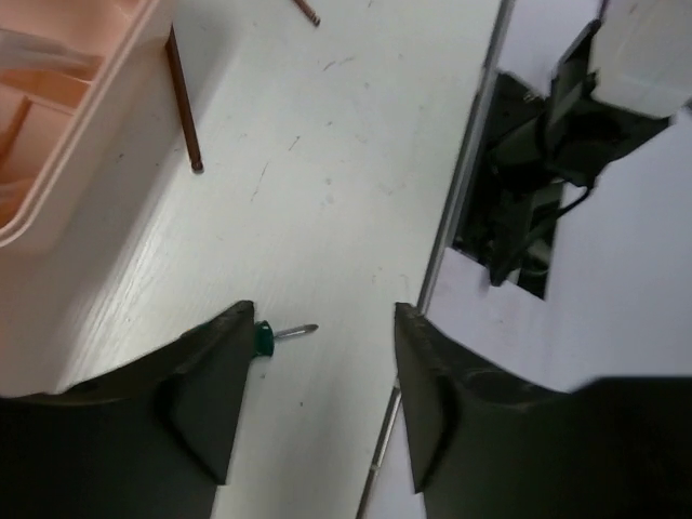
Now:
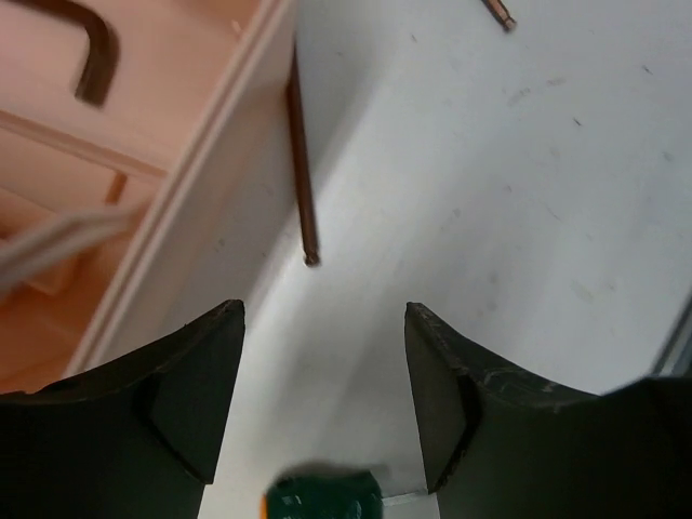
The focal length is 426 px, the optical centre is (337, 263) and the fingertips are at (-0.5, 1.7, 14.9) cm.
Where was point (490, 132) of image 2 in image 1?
[313, 87]
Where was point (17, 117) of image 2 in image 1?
out of view
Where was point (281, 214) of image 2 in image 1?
[169, 136]
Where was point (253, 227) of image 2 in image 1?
[148, 144]
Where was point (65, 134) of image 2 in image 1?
out of view
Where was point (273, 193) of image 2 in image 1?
[161, 119]
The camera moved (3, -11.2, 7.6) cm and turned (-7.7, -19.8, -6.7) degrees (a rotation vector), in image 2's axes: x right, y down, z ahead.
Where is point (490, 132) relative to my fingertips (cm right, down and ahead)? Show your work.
Same point in image 1: (313, 87)
Lens distortion: small
Without the rotation = (313, 87) rotated by (7.7, 19.8, 6.7) degrees = (495, 11)
Disparity in y = 11 - 132 = -121 px
Pixels from centre = 11 - 263 = -252 px
Depth = (focal length · move down - pixels from centre · move ahead) / disparity = (426 · (-11.2) - (-252) · 7.6) / (-121) = (-4771.2 - (-1915.2)) / (-121) = -2856 / (-121) = 23.6 cm
Right of the camera = (x - centre x) · depth / focal length = (490 - 337) · 23.6 / 426 = 8.5 cm
Down from the camera = (y - centre y) · depth / focal length = (132 - 263) · 23.6 / 426 = -7.3 cm
From the fingertips = (right, down, depth) - fingertips = (8.5, -7.3, 23.6) - (-0.5, 1.7, 14.9) = (9.0, -9.0, 8.7) cm
Would closing now pinch that exact spot? no
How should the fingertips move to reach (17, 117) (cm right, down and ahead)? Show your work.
Same point in image 1: out of view, so can't triangulate
Estimated depth ≈ 21.2 cm
Right of the camera ≈ -16.2 cm
Down from the camera ≈ -7.4 cm
From the fingertips = (right, down, depth) - fingertips = (-16.2, -7.4, 21.2) - (-0.5, 1.7, 14.9) = (-15.7, -9.1, 6.3) cm
Would closing now pinch that exact spot? no
